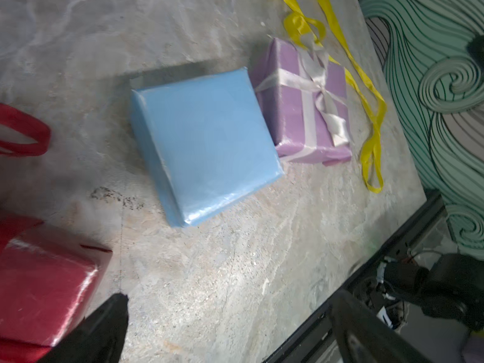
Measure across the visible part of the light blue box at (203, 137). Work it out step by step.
Real span ≈ 12.7 cm
Edge pixels: (182, 81), (228, 205)
Apparent span = √((228 - 182)² + (205 - 81)²) = 132 px
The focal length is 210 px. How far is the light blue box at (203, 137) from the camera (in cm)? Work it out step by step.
Depth = focal length × real span / apparent span = 210 × 12.7 / 132 = 20.2 cm
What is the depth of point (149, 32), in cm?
28.6
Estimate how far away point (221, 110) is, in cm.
22.4
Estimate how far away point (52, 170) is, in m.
0.224
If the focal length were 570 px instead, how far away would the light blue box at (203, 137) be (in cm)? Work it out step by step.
Depth = focal length × real span / apparent span = 570 × 12.7 / 132 = 54.8 cm
